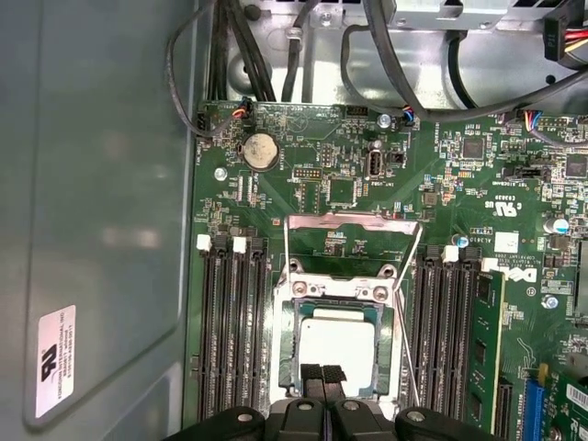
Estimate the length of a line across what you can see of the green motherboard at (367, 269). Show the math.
Physical span ~ 22.7 cm
Edge pixels: (190, 261), (581, 279)
Span in the image = sqrt((581 - 190)**2 + (279 - 261)**2) = 391 px
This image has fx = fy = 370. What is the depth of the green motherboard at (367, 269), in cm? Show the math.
Distance from the camera = focal length * physical span / span in the image = 370 * 22.7 / 391 = 21.5 cm
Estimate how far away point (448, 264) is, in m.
0.199
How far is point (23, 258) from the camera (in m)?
0.097
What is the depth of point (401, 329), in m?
0.211
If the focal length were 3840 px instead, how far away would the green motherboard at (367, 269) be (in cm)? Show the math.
Distance from the camera = focal length * physical span / span in the image = 3840 * 22.7 / 391 = 222.9 cm
